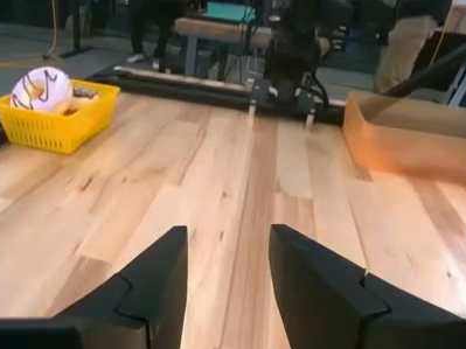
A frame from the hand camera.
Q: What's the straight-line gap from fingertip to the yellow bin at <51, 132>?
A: 42.4cm
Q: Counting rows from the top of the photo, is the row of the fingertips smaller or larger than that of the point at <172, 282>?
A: smaller
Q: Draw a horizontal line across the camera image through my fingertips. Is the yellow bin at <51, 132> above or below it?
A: above
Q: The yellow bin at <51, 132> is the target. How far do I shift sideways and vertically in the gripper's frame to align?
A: left 19.7cm / down 5.7cm
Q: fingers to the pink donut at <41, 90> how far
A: 44.8cm
